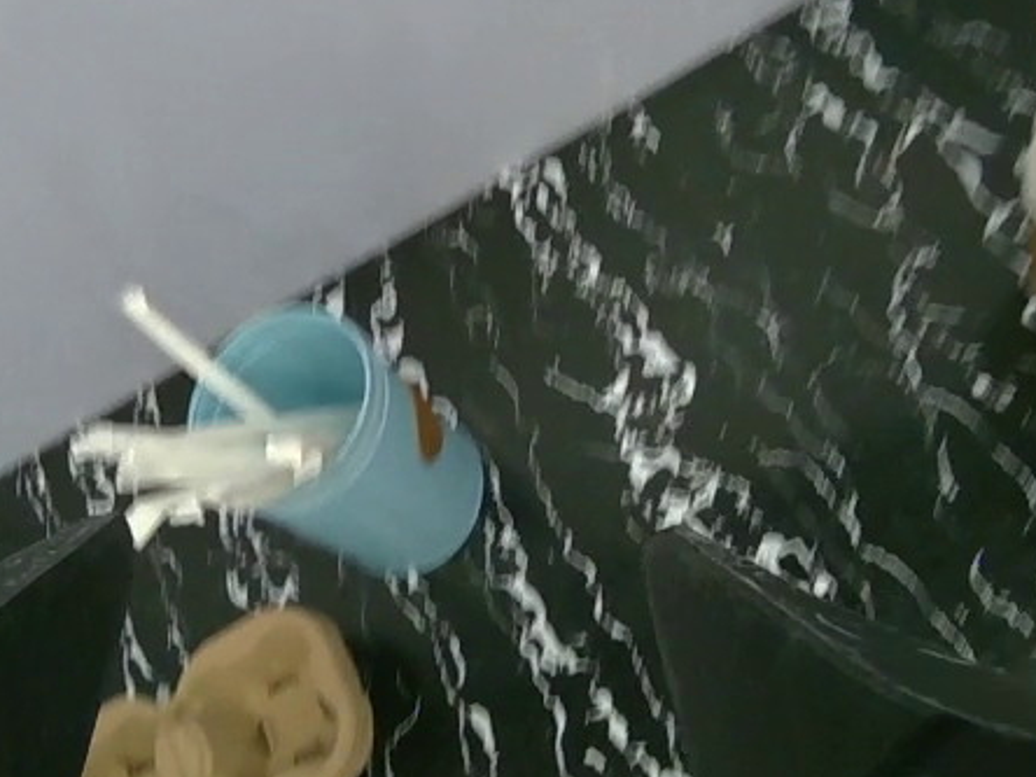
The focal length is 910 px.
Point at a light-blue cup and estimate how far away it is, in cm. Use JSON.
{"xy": [397, 509], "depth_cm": 48.7}
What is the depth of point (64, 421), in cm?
71.9
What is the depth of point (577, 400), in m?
0.556
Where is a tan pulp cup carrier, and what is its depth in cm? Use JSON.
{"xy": [262, 736], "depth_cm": 53.6}
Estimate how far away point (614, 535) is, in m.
0.516
